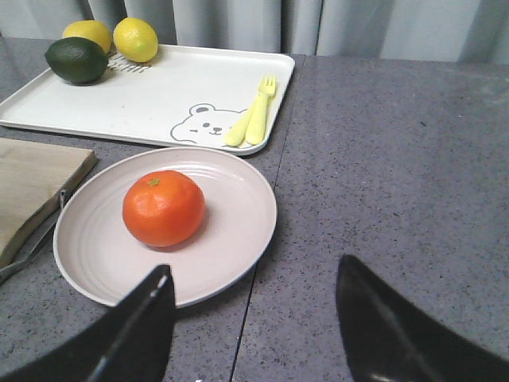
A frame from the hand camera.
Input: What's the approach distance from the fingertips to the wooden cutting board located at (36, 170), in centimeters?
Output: Around 30.5 cm forward.
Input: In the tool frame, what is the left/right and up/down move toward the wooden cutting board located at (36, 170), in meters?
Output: Move 0.234 m left and 0.066 m down.
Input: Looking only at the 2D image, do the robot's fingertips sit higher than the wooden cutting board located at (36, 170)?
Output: No.
